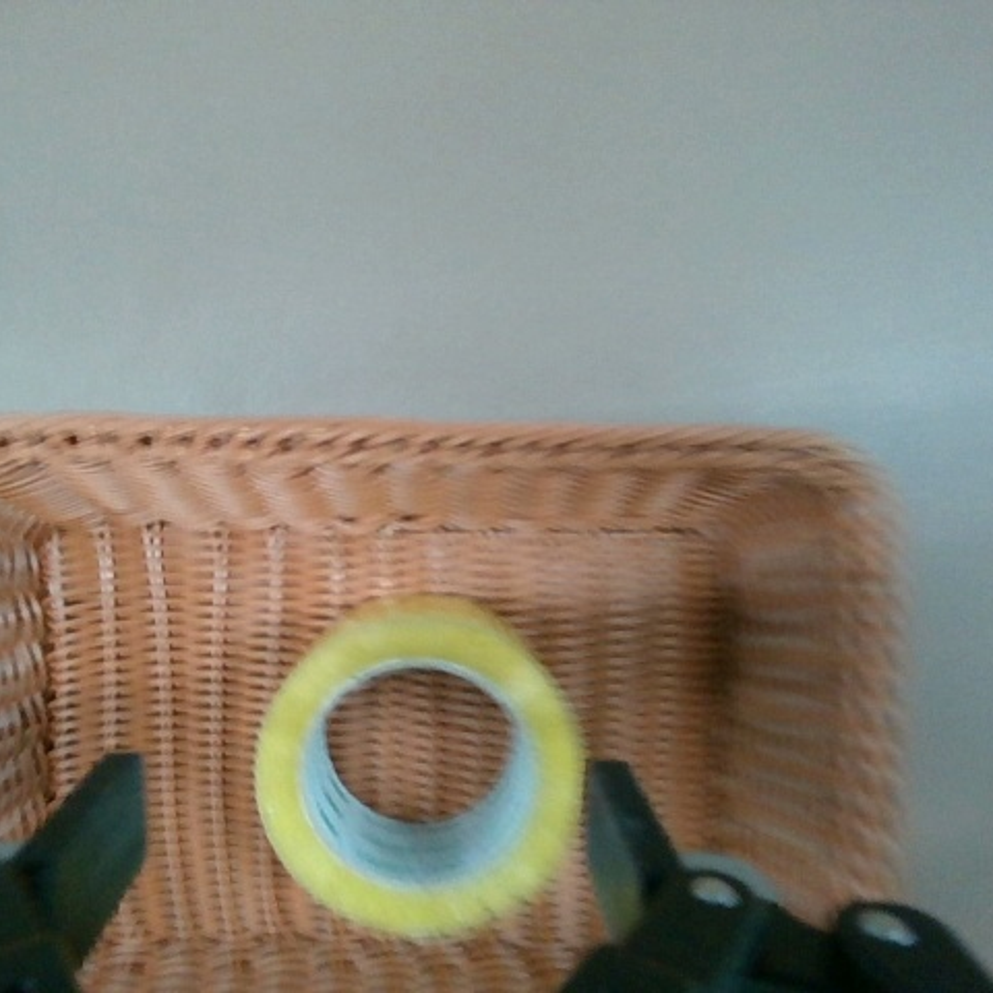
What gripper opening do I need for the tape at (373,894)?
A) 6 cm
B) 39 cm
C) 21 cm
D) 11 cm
D
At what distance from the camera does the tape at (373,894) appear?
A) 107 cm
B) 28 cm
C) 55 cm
B
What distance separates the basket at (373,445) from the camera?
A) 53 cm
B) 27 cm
B
